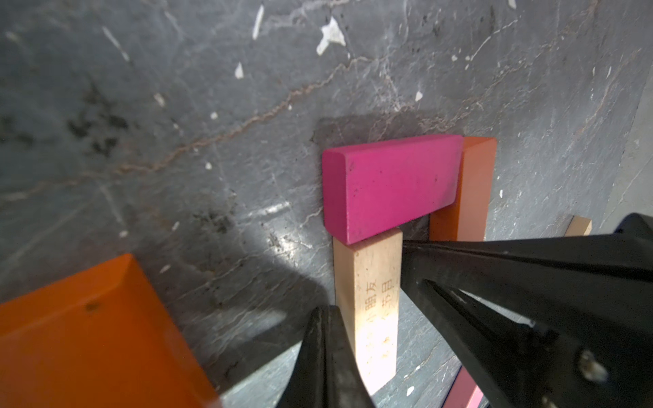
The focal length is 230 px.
Is the separation between the spot at pixel (590, 204) and the camera under 170 mm?
Nope

What depth does the camera see the spot at pixel (377, 336) at? (Unit: millimetres)
92 mm

dist the spot at pixel (441, 324) to the spot at pixel (413, 168)? (Unit: millimetres)
58 mm

Could you estimate how much farther the spot at pixel (413, 168) is from the camera than the spot at pixel (161, 148)? (Unit: millimetres)
26 mm

Tell me how much more distant the spot at pixel (441, 324) is than the spot at pixel (270, 165). (Unit: millimetres)
22 mm

How far away does the spot at pixel (212, 379) sit from the point where this was shot? (Unit: millimetres)
74 mm

Give me the direct distance from the spot at pixel (212, 379) to the spot at pixel (377, 336). (Unit: millimetres)
60 mm

